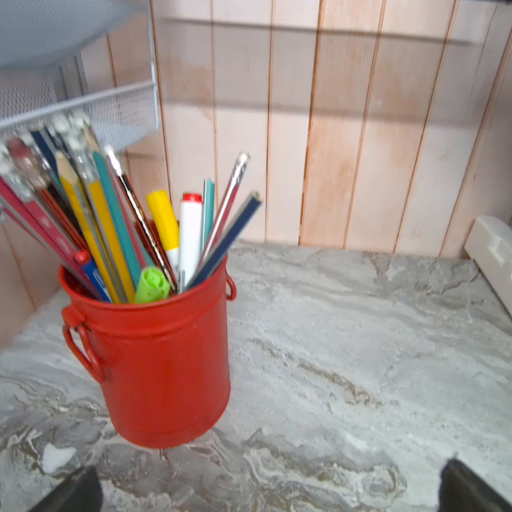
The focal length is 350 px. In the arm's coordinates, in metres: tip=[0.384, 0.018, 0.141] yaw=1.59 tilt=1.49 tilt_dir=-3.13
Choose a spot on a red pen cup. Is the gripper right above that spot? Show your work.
Red pen cup: at (167, 359)
Going straight down, the gripper lands: below the picture
Gap right in the picture ≈ -0.055 m
Gap up in the picture ≈ 0.089 m
Picture right, in the arm's axes = (cos(yaw), sin(yaw)) = (cos(1.59), sin(1.59)) = (-0.019, 1.000)
Picture up, in the arm's axes = (-sin(yaw), cos(yaw)) = (-1.000, -0.019)
Move = gap right * picture right + gap up * picture up = -0.055 * (-0.019, 1.000) + 0.089 * (-1.000, -0.019) = (-0.088, -0.057) m
New position = tip + move = (0.384, 0.018) + (-0.088, -0.057) = (0.296, -0.039) m
Distance to move = sqrt((-0.088)^2 + (-0.057)^2) = 0.105 m
Lined up (within 0.02 m)? 0.105 >= 0.02, so no
